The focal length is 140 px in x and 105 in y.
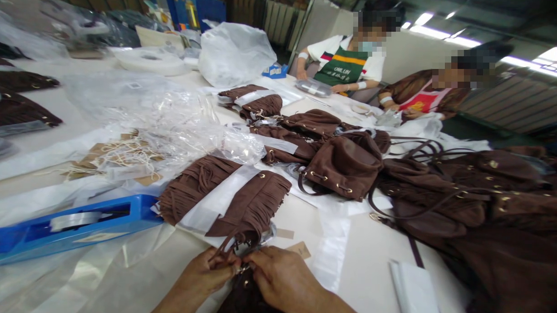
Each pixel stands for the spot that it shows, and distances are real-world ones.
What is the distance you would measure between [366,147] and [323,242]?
43.6cm

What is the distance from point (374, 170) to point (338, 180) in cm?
16.5

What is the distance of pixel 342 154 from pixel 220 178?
0.352 metres

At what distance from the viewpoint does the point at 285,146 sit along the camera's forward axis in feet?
1.539

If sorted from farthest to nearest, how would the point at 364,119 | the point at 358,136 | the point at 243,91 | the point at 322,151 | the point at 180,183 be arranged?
the point at 364,119, the point at 243,91, the point at 358,136, the point at 322,151, the point at 180,183

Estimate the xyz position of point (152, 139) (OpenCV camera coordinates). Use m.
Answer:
(-0.282, -0.051, 0.300)

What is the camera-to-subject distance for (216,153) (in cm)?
33.0

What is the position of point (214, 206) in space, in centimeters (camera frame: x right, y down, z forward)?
(-11.0, 11.3, 23.3)

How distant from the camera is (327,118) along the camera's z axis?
24.80 inches

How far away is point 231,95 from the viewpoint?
61.7 cm

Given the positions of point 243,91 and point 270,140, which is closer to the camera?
point 270,140

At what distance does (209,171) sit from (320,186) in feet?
1.129

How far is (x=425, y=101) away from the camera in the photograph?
1.222 metres

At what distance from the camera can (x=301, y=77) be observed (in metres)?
1.180

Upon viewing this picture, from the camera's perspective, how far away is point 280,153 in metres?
0.451

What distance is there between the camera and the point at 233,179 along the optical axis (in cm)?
29.7

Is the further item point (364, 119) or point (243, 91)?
point (364, 119)

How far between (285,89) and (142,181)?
1.028m

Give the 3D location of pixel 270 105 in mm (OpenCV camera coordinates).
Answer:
(-39, -301, 635)

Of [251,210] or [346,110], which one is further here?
[346,110]

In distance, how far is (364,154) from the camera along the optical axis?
1.630 feet

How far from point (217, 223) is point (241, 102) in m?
0.595

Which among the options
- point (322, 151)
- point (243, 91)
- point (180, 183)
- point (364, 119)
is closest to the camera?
point (180, 183)
